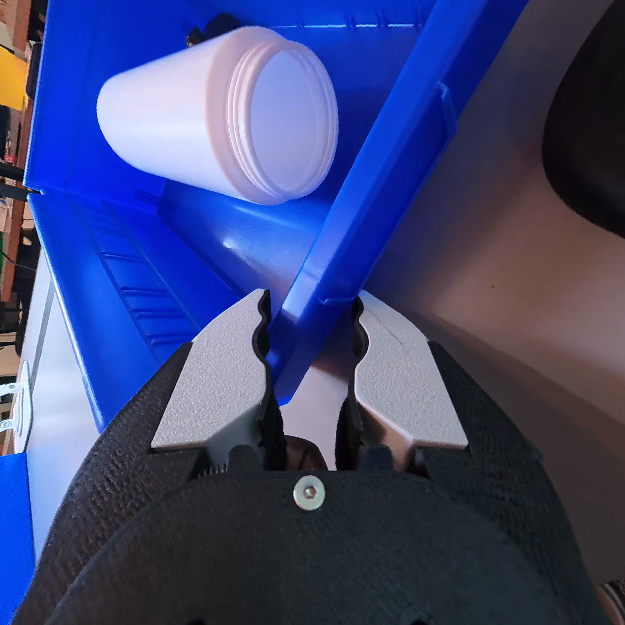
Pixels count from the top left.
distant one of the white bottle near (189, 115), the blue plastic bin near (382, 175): The white bottle
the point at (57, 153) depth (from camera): 230 millimetres
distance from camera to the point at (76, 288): 155 millimetres
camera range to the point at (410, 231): 131 millimetres
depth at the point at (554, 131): 91 millimetres
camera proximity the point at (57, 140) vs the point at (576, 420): The point at (576, 420)
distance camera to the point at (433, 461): 58 millimetres
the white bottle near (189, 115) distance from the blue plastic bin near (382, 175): 96 millimetres
